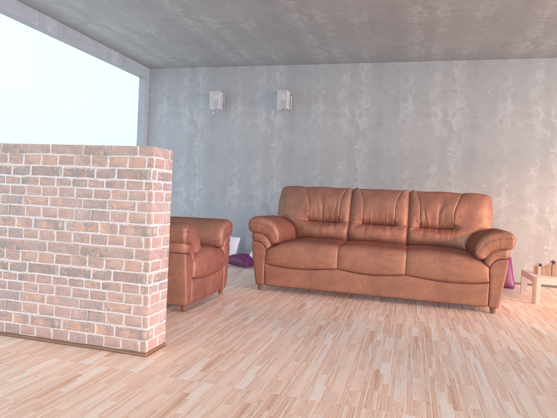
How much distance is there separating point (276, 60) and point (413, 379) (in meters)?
4.40

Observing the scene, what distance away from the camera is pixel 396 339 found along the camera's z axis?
2939mm

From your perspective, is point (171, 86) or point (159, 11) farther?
point (171, 86)

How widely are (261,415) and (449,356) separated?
1297 mm

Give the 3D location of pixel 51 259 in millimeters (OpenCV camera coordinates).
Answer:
(-1211, 271, 2573)

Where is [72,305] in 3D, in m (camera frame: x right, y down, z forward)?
(-1.08, 0.51, 2.54)

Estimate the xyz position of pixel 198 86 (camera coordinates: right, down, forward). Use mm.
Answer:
(-1040, -1593, 6293)

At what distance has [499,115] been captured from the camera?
535 centimetres

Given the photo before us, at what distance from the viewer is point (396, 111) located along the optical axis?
563 cm

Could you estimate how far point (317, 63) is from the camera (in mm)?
5835

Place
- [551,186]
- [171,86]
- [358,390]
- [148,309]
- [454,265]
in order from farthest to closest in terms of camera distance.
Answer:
1. [171,86]
2. [551,186]
3. [454,265]
4. [148,309]
5. [358,390]

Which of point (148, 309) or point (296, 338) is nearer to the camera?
point (148, 309)

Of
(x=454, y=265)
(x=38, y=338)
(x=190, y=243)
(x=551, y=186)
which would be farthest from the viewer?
(x=551, y=186)

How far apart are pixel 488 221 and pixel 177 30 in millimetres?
3561

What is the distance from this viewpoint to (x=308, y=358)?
8.28 feet

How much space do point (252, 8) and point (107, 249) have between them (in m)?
2.70

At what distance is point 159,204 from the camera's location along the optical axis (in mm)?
2487

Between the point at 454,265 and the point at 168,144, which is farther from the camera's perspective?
the point at 168,144

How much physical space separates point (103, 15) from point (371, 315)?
12.0ft

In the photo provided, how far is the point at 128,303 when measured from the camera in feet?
8.05

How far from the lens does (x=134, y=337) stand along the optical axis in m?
2.45

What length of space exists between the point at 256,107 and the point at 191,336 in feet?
12.6

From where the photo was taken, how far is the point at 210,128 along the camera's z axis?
6256 millimetres
